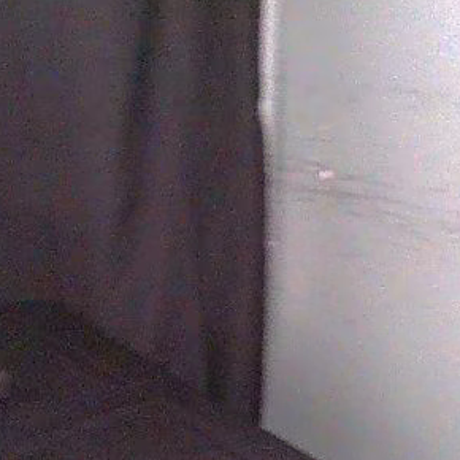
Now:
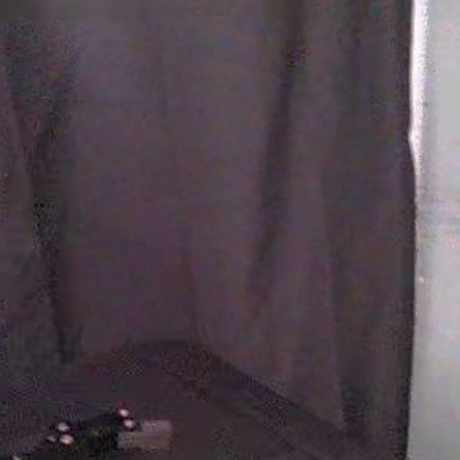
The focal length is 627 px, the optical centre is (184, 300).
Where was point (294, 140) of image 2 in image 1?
[154, 106]
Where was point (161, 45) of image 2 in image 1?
[18, 3]
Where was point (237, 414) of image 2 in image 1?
[92, 370]
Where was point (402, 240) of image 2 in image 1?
[255, 206]
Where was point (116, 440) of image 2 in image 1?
out of view
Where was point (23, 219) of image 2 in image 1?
out of view
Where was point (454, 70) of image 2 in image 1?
[302, 46]
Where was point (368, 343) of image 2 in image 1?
[226, 304]
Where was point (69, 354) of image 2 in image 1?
out of view
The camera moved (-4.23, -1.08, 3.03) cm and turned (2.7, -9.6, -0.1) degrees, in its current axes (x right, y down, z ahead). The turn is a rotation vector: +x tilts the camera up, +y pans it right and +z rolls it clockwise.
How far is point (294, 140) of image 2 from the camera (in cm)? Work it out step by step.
In image 1: (154, 106)
Lens distortion: small
Corrected for the turn = (154, 106) rotated by (-2.7, 9.6, 0.1) degrees = (259, 137)
Shift in x = 259 - 294 = -35 px
Pixels from centre = 259 - 184 = 75 px
Depth = (focal length * move right - pixels from centre * move ahead) / shift = (627 * (-4.23) - 75 * 3.03) / (-35) = (-2652.21 - 227.25) / (-35) = -2879.46 / (-35) = 82.3 cm
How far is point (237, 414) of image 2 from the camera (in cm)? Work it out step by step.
In image 1: (92, 370)
Lens distortion: small
Corrected for the turn = (92, 370) rotated by (-2.7, 9.6, 0.1) degrees = (197, 399)
Shift in x = 197 - 237 = -40 px
Pixels from centre = 197 - 184 = 13 px
Depth = (focal length * move right - pixels from centre * move ahead) / shift = (627 * (-4.23) - 13 * 3.03) / (-40) = (-2652.21 - 39.39) / (-40) = -2691.6 / (-40) = 67.3 cm
